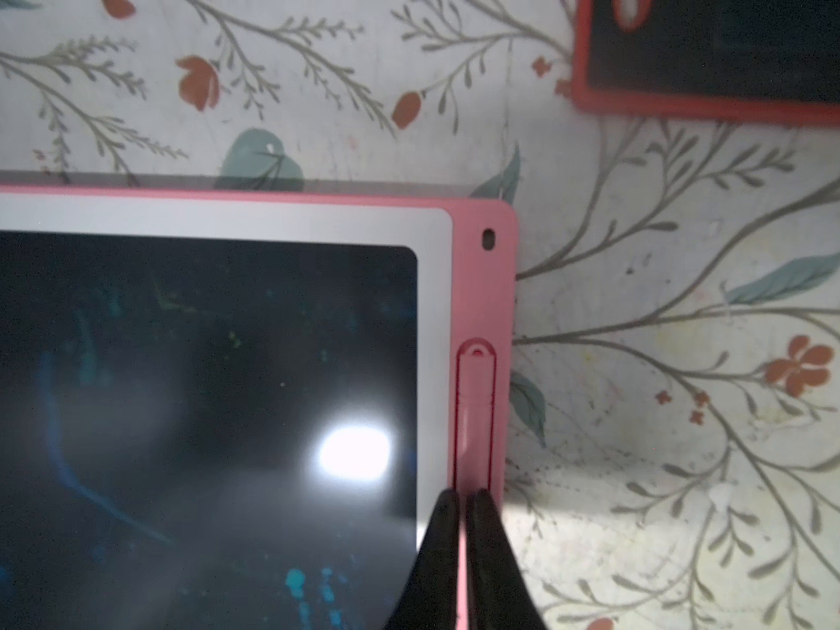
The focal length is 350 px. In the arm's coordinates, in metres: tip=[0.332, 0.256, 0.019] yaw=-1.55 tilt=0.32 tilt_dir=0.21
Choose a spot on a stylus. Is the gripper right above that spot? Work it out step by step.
Stylus: at (475, 414)
Spot straight below the gripper: (472, 490)
Offset right in the picture ~ 0.002 m
Offset up in the picture ~ 0.026 m
Picture right, in the arm's axes = (cos(yaw), sin(yaw)) = (cos(-1.55), sin(-1.55)) = (0.021, -1.000)
Picture up, in the arm's axes = (-sin(yaw), cos(yaw)) = (1.000, 0.021)
Move = offset right * picture right + offset up * picture up = 0.002 * (0.021, -1.000) + 0.026 * (1.000, 0.021) = (0.026, -0.001) m
Target = tip + move = (0.332, 0.256) + (0.026, -0.001) = (0.358, 0.255) m
Distance to move = sqrt(0.026**2 + (-0.001)**2) = 0.026 m
Lined up (within 0.02 m)? 0.026 >= 0.02, so no
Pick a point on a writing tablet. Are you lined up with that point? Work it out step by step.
Writing tablet: at (484, 283)
Spot straight below the gripper: (472, 490)
Offset right in the picture ~ 0.003 m
Offset up in the picture ~ 0.058 m
Picture right, in the arm's axes = (cos(yaw), sin(yaw)) = (cos(-1.55), sin(-1.55)) = (0.021, -1.000)
Picture up, in the arm's axes = (-sin(yaw), cos(yaw)) = (1.000, 0.021)
Move = offset right * picture right + offset up * picture up = 0.003 * (0.021, -1.000) + 0.058 * (1.000, 0.021) = (0.058, -0.002) m
Target = tip + move = (0.332, 0.256) + (0.058, -0.002) = (0.390, 0.254) m
Distance to move = sqrt(0.058**2 + (-0.002)**2) = 0.058 m
Lined up (within 0.02 m)? 0.058 >= 0.02, so no
